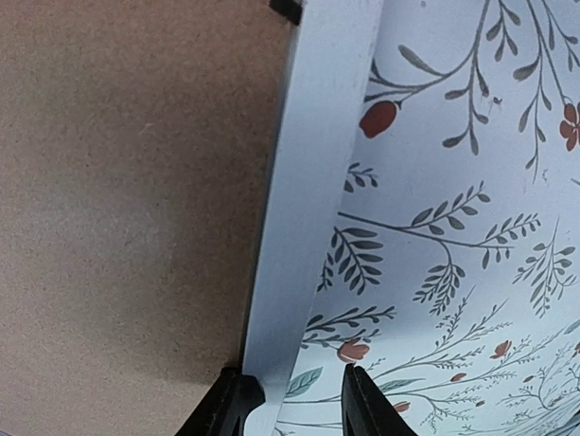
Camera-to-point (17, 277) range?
roughly 7.3 cm
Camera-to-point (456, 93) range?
roughly 7.5 cm
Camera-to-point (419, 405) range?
roughly 13.2 cm
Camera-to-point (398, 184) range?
roughly 8.4 cm
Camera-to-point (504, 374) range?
roughly 13.5 cm
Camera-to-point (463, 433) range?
roughly 16.0 cm
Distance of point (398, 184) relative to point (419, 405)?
roughly 11.7 cm
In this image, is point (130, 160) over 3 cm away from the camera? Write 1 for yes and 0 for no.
1
